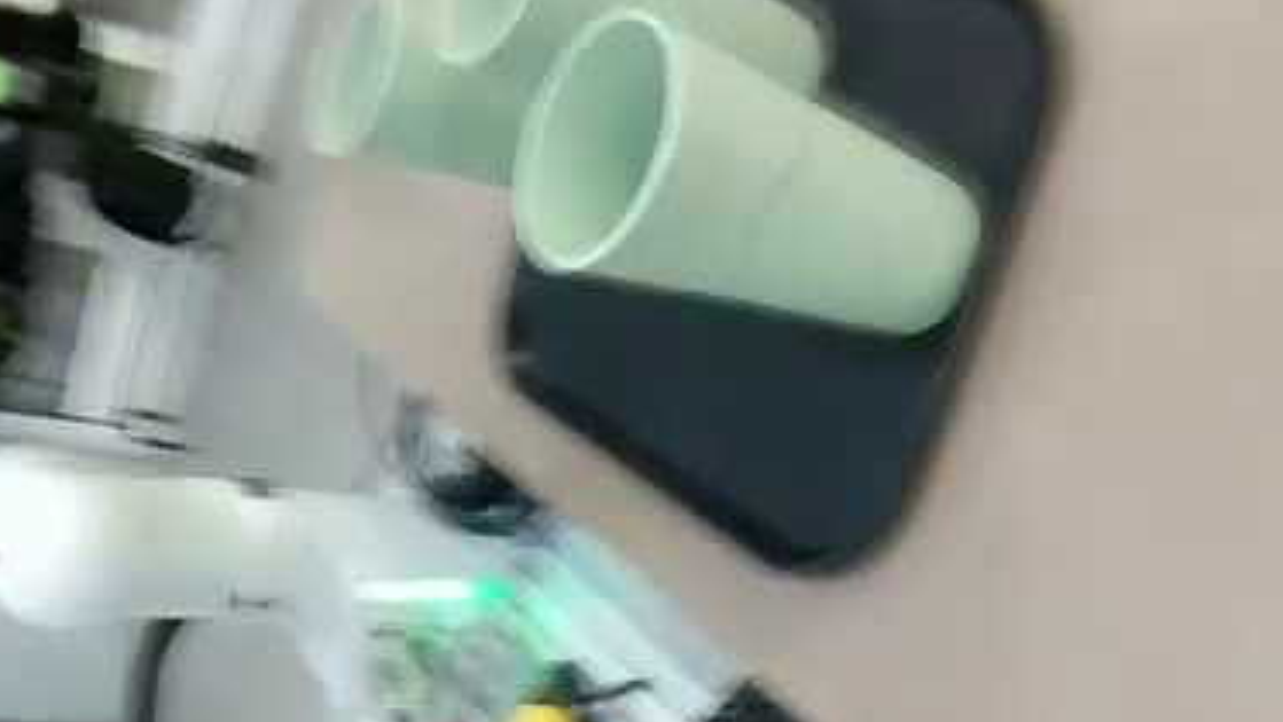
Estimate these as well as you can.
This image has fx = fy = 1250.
Out of the black rectangular plastic tray at pixel (x=789, y=428) and the cup at pixel (x=675, y=170), which is closer in?
[a] the black rectangular plastic tray [b] the cup
[b]
how long is the cup at pixel (x=675, y=170)
[a] 17 centimeters [b] 10 centimeters
[a]
More than 10 centimeters wide: is that true of the cup at pixel (x=675, y=170)?
[a] No [b] Yes
[a]
